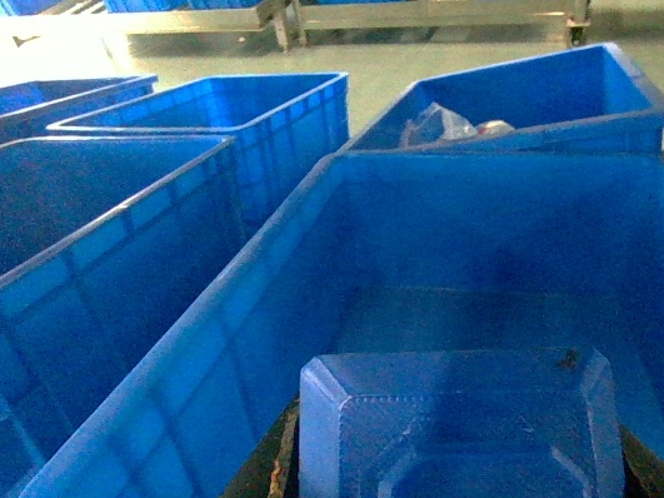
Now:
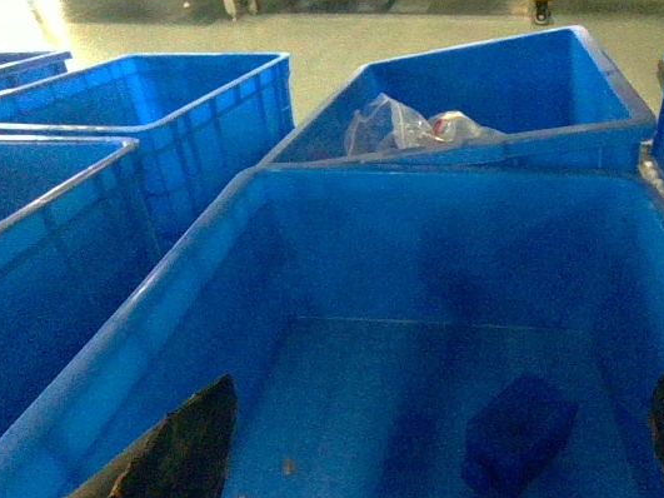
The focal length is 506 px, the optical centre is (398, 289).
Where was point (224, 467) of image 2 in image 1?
on the gripper
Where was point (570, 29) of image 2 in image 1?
[603, 46]
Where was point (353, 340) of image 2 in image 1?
[411, 304]
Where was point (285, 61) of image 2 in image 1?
[344, 80]
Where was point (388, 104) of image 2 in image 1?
[439, 112]
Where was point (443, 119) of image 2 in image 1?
[486, 127]
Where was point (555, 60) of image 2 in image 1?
[589, 73]
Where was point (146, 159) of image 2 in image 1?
[237, 155]
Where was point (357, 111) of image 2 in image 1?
[409, 121]
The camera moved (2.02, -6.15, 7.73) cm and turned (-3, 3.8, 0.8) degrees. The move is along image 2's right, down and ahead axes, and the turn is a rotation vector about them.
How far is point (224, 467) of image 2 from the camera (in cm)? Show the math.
In image 1: it moves with the camera, so can't triangulate
Estimated depth: about 8.8 cm
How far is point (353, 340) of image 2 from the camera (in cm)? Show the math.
In image 1: (411, 304)
Lens distortion: small
With the camera's turn undone = (411, 304) rotated by (3, -3.8, -0.8) degrees = (377, 278)
Disparity in y = 278 - 340 = -62 px
Pixels from centre = 278 - 289 = -11 px
Depth = (focal length * move down - pixels from centre * move ahead) / disparity = (506 * (-6.15) - (-11) * 7.73) / (-62) = (-3111.9 - (-85.03)) / (-62) = -3026.87 / (-62) = 48.8 cm
